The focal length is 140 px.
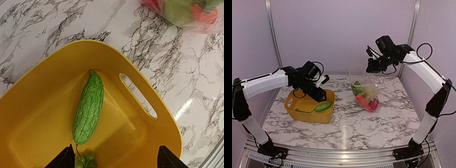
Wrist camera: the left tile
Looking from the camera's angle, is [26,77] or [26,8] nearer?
[26,77]

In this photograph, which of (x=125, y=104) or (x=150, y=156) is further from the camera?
(x=125, y=104)

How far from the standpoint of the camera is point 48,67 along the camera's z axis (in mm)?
161

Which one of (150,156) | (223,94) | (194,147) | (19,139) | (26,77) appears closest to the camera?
(26,77)

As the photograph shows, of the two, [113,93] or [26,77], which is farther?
[113,93]

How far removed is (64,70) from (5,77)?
7.20 inches

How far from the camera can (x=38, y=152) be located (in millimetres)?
235

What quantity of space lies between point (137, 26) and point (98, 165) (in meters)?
0.30

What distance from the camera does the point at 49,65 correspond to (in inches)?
6.31

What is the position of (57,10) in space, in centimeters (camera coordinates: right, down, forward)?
(-13.2, -17.6, 28.0)

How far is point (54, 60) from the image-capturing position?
6.20 inches

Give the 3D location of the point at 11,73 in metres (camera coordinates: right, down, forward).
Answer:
(-0.230, -0.022, 0.256)

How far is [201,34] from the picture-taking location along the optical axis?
0.29m

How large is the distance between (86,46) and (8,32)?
27.1 cm

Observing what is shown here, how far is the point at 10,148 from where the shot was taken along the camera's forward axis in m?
0.22

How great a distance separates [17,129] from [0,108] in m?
0.11

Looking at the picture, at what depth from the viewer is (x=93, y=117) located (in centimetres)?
21.6

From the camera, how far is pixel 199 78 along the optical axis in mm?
278

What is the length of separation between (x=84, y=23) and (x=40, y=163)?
1.040 feet

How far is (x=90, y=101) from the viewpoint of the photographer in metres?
0.22

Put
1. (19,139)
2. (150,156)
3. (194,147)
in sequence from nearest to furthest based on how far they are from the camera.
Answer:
(150,156) → (19,139) → (194,147)

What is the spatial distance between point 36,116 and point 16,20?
0.829ft

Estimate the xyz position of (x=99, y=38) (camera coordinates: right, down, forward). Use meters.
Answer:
(-0.026, -0.095, 0.276)
